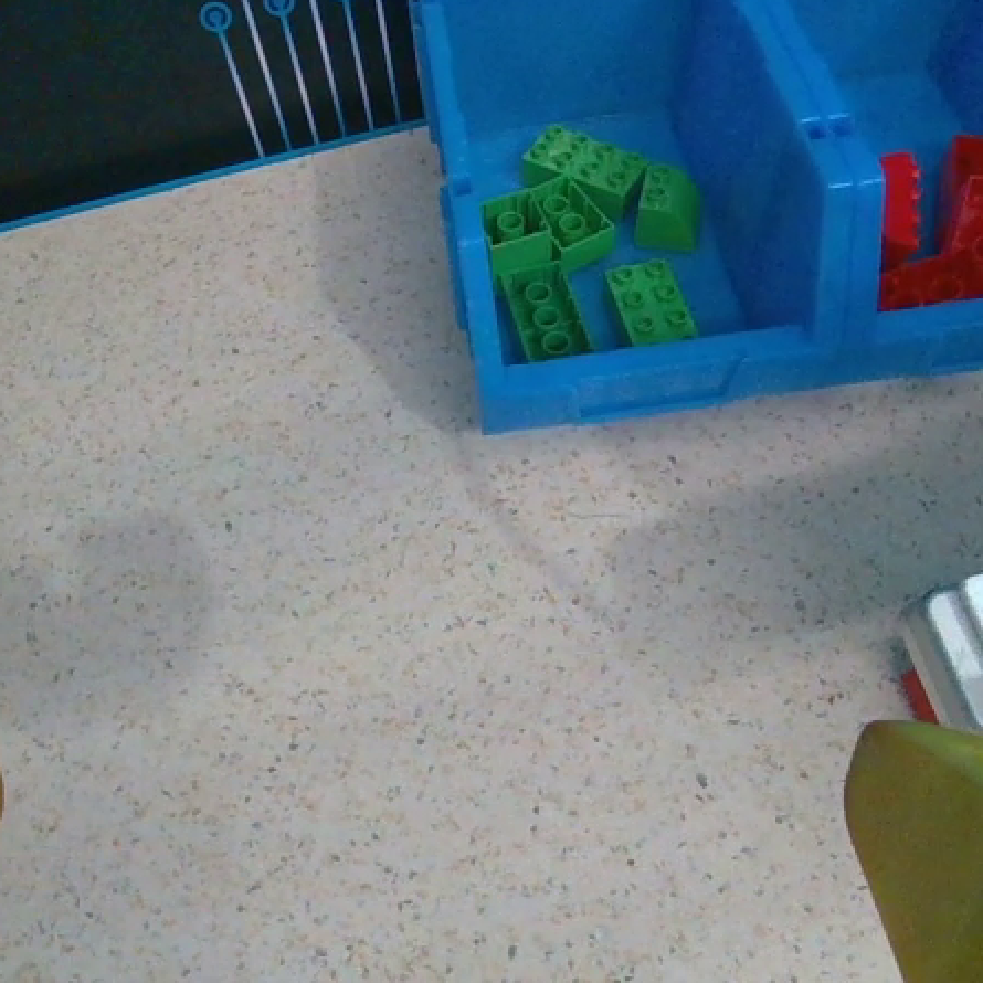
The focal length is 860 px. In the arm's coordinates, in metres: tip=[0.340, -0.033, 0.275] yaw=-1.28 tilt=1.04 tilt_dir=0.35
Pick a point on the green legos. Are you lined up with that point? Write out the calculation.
Green legos: pixel (584, 237)
Going straight down, the gripper lands at: (494, 926)
Gap right in the image ≈ 0.062 m
Gap up in the image ≈ 0.316 m
Image right, in the arm's axes = (cos(yaw), sin(yaw)) = (cos(-1.28), sin(-1.28)) = (0.287, -0.958)
Image up, in the arm's axes = (-sin(yaw), cos(yaw)) = (0.958, 0.287)
Move = gap right · image right + gap up · image up = 0.062 · (0.287, -0.958) + 0.316 · (0.958, 0.287) = (0.321, 0.031) m
New position = tip + move = (0.340, -0.033) + (0.321, 0.031) = (0.661, -0.002) m
Distance to move = √(0.321² + 0.031²) = 0.322 m
Lined up (within 0.02 m)? 0.322 ≥ 0.02, so no
